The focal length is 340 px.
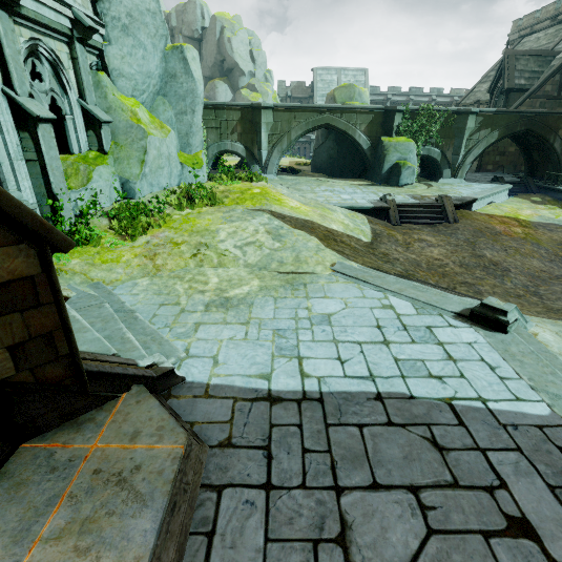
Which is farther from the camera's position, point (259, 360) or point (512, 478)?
point (259, 360)

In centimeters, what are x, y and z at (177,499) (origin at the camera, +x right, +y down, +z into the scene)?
(-99, 207, 316)

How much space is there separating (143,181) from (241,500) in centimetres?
1154

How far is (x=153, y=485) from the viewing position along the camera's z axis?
313 cm

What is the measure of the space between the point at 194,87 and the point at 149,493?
15.3 metres

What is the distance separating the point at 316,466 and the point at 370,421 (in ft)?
3.22

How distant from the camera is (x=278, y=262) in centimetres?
904

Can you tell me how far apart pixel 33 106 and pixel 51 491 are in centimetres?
892

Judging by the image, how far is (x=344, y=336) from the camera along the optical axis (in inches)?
236

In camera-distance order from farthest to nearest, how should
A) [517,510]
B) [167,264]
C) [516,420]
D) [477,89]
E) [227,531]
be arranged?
1. [477,89]
2. [167,264]
3. [516,420]
4. [517,510]
5. [227,531]

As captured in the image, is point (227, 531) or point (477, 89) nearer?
point (227, 531)

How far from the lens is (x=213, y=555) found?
286cm

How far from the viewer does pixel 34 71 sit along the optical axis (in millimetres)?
10337

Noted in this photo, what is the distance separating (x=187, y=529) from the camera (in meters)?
3.03

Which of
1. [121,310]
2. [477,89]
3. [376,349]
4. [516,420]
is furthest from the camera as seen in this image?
[477,89]

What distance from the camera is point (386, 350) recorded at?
5646mm

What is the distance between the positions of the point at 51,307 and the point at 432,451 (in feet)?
14.5

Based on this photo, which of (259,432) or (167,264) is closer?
(259,432)

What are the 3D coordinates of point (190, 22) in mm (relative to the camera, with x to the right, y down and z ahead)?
(-13636, -38932, 51655)

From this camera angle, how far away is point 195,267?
891cm

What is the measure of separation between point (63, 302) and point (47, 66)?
10.2m

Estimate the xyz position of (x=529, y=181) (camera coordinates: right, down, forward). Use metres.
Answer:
(19.42, -7.78, 26.20)

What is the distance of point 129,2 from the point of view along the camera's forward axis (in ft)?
39.4
